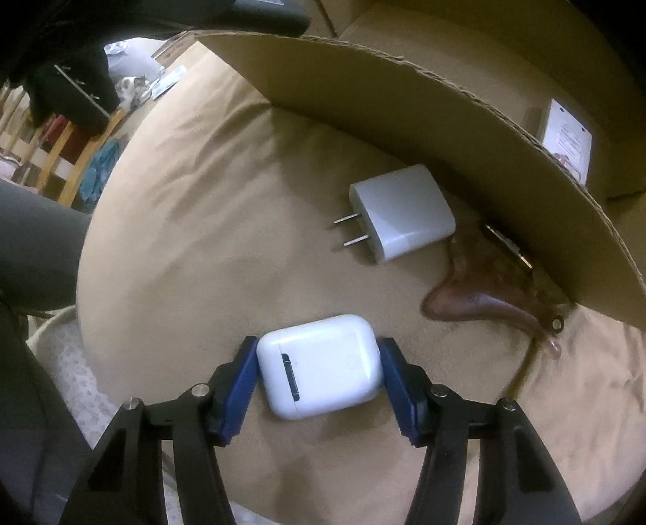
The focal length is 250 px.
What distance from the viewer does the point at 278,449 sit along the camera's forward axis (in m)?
0.117

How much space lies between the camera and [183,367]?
0.433 ft

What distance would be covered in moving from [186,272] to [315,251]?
0.277ft

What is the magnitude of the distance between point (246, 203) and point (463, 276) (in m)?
0.135

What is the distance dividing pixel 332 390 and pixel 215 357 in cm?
7.3

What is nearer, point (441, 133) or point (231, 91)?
point (441, 133)

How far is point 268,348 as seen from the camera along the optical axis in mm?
108

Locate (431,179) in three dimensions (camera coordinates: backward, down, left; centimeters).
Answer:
(-11.4, -5.3, -5.8)

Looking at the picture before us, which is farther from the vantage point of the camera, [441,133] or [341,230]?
[341,230]

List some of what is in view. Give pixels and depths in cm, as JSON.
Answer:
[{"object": "bed", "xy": [194, 226], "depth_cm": 14.8}, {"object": "earbud case", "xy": [321, 366], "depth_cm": 10.5}, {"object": "charger", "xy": [400, 212], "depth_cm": 11.3}]

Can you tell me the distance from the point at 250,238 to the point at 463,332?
0.433ft

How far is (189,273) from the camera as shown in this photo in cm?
14.2

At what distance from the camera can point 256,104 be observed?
161 mm

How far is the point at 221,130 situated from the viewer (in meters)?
0.161

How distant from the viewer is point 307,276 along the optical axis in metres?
0.132

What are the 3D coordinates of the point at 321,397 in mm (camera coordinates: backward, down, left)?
(-102, 52, 0)

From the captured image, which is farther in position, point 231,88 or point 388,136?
point 231,88

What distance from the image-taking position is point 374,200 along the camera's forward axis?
0.381ft
